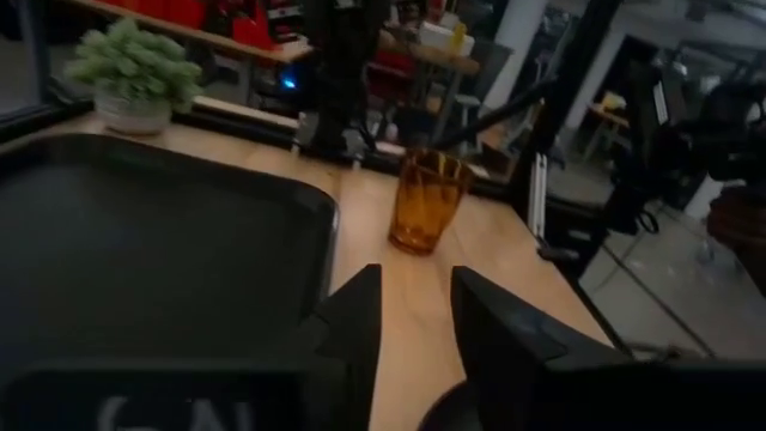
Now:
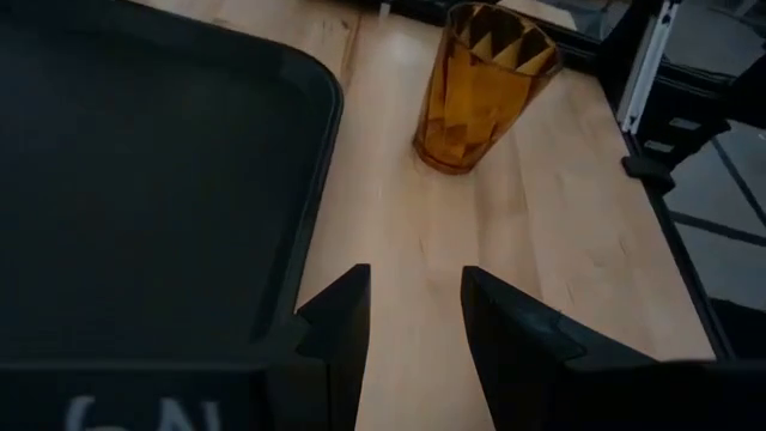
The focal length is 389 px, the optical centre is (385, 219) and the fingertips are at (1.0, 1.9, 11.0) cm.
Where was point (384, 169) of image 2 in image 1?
[371, 253]
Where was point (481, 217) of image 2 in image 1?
[443, 281]
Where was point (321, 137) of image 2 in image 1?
[328, 232]
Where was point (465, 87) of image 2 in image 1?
[419, 200]
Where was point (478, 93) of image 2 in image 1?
[428, 202]
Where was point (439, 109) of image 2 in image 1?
[405, 212]
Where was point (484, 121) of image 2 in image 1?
[434, 219]
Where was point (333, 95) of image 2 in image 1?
[332, 208]
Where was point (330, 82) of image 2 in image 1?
[329, 200]
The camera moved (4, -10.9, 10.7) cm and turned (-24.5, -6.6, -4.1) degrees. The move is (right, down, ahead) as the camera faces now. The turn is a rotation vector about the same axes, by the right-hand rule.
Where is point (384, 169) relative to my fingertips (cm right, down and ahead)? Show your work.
In image 1: (371, 253)
Lens distortion: small
With the camera's turn undone = (371, 253) rotated by (24.5, 6.6, 4.1) degrees = (421, 82)
Disparity in y = 82 - 169 = -87 px
Pixels from centre = 82 - 219 = -137 px
Depth = (focal length · move down - pixels from centre · move ahead) / disparity = (389 · (-10.9) - (-137) · 10.7) / (-87) = (-4240.1 - (-1465.9)) / (-87) = -2774.2 / (-87) = 31.9 cm
Right of the camera = (x - centre x) · depth / focal length = (384 - 385) · 31.9 / 389 = -0.1 cm
Down from the camera = (y - centre y) · depth / focal length = (169 - 219) · 31.9 / 389 = -4.1 cm
Offset = (right, down, depth) - fingertips = (-0.1, -4.1, 31.9) - (1.0, 1.9, 11.0) = (-1.1, -6.0, 20.9) cm
Would closing now pinch that exact spot? no
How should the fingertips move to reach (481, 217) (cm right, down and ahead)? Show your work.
In image 1: (443, 281)
Lens distortion: small
With the camera's turn undone = (443, 281) rotated by (24.5, 6.6, 4.1) degrees = (494, 117)
Disparity in y = 117 - 217 = -100 px
Pixels from centre = 117 - 219 = -102 px
Depth = (focal length · move down - pixels from centre · move ahead) / disparity = (389 · (-10.9) - (-102) · 10.7) / (-100) = (-4240.1 - (-1091.4)) / (-100) = -3148.7 / (-100) = 31.5 cm
Right of the camera = (x - centre x) · depth / focal length = (481 - 385) · 31.5 / 389 = 7.8 cm
Down from the camera = (y - centre y) · depth / focal length = (217 - 219) · 31.5 / 389 = -0.2 cm
Offset = (right, down, depth) - fingertips = (7.8, -0.2, 31.5) - (1.0, 1.9, 11.0) = (6.8, -2.1, 20.5) cm
Would closing now pinch that exact spot? no
